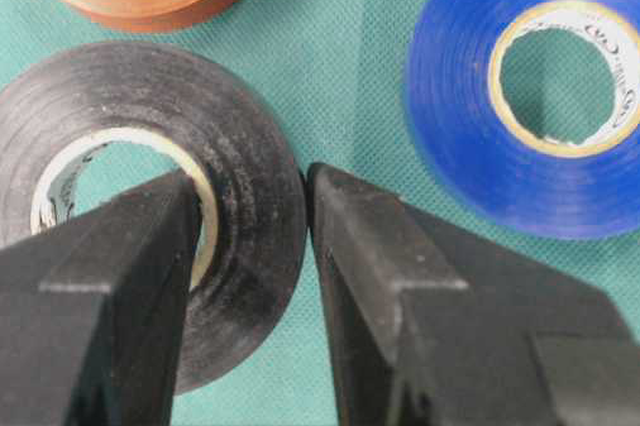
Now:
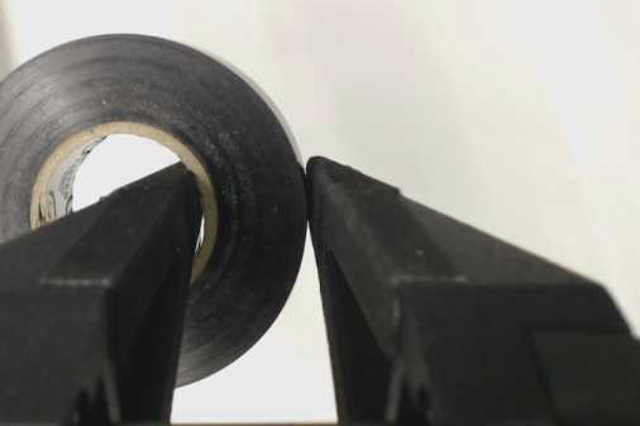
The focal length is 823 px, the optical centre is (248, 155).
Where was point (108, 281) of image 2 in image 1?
on the gripper
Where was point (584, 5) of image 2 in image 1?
out of view
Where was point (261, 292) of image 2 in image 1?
moved
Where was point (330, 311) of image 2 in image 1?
on the gripper
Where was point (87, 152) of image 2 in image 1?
moved
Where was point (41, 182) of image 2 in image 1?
moved
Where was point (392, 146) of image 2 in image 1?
out of view
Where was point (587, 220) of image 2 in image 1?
out of view
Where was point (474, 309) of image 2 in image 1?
on the gripper
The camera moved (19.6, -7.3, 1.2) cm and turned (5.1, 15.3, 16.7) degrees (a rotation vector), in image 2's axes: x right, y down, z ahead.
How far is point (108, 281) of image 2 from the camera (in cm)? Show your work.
Match in image 1: it moves with the camera, so can't triangulate
Estimated depth: about 9.3 cm
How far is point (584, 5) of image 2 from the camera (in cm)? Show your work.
Match in image 1: out of view, so can't triangulate
Estimated depth: about 24.2 cm
